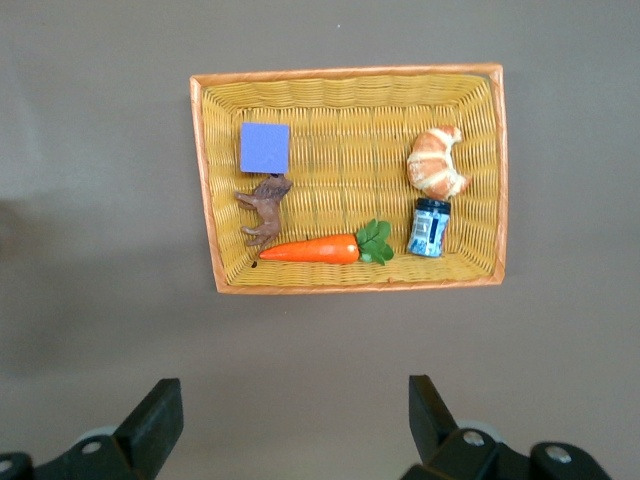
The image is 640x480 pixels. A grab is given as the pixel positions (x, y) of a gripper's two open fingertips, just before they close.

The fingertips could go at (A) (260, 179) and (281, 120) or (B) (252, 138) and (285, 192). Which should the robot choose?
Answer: A

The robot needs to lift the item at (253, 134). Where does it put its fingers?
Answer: [[237, 149], [297, 151]]

